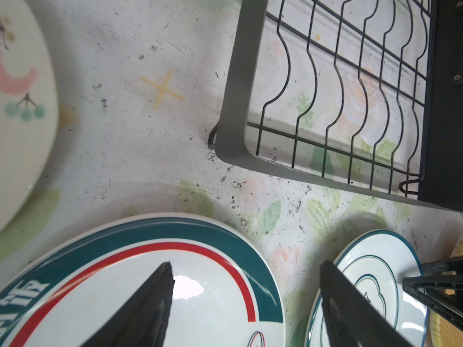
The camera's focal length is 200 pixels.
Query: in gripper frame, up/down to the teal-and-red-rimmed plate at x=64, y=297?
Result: Down by 3.8 cm.
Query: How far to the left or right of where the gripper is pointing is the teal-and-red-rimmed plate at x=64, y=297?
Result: Left by 11.0 cm.
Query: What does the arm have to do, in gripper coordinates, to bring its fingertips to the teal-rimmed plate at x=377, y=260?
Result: Right by 15.8 cm, down by 12.5 cm, forward by 10.5 cm.
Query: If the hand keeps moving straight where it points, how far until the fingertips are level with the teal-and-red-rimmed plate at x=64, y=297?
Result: 1.5 cm.
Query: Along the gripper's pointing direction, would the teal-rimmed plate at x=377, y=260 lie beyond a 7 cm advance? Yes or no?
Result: Yes.
